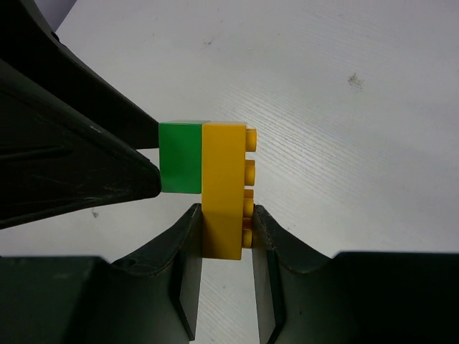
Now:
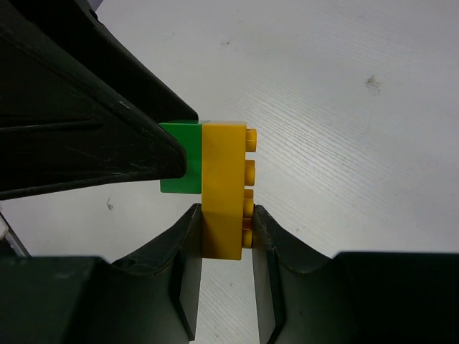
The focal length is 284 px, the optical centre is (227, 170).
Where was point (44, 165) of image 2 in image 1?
moved
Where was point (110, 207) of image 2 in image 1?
[95, 215]
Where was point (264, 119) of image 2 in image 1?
[250, 119]
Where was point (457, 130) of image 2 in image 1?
[436, 124]
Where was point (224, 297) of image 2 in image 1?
[217, 300]
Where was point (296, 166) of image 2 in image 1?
[284, 165]
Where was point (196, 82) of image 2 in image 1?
[179, 84]
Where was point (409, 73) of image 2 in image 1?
[390, 70]
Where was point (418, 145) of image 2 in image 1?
[401, 141]
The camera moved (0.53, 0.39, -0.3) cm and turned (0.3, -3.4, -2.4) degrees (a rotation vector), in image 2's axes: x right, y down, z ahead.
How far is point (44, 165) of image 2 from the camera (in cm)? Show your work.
In image 1: it moved, so can't triangulate
Depth by eye ~ 10.3 cm
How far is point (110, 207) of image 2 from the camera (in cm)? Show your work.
In image 1: (95, 215)
Lens distortion: small
Corrected for the turn = (95, 215) rotated by (-0.3, 3.4, 2.4) degrees = (113, 210)
Shift in x = 113 - 110 = 3 px, too small to triangulate
Depth by eye ~ 38.1 cm
